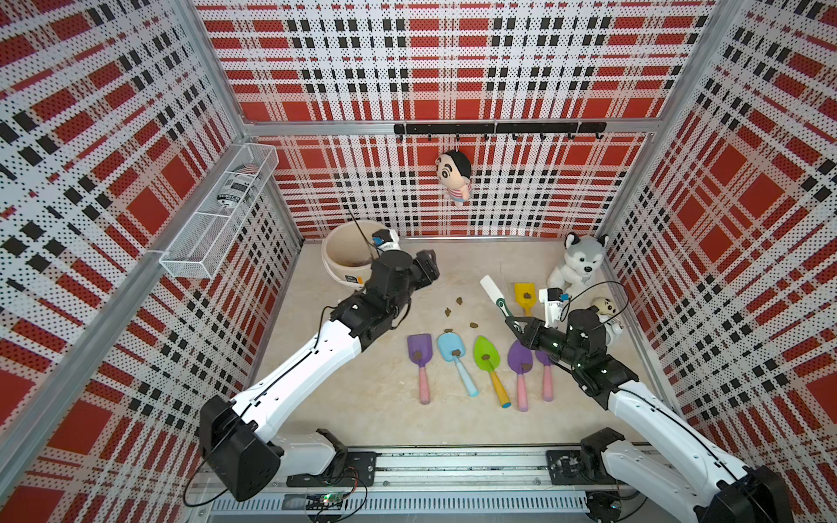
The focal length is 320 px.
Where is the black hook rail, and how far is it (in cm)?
(569, 128), 90.3 cm
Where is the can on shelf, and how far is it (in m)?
(229, 197), 0.763 m
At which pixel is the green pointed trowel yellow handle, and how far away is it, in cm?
(486, 353), 94.0 cm
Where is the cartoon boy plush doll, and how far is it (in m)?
(454, 168), 0.920 m
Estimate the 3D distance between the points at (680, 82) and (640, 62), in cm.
12.6
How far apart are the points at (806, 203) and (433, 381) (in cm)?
86.3
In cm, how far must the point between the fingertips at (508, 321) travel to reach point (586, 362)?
21.5
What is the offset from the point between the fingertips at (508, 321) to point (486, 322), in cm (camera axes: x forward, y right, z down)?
21.5, -2.1, 3.9
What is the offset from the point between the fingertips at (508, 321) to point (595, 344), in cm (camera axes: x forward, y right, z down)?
-19.2, 12.1, 1.2
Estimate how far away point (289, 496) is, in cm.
72.5
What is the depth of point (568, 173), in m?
1.07
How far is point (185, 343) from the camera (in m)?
0.72
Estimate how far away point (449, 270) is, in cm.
114.7
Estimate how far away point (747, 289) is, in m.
0.69
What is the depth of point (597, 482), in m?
0.72
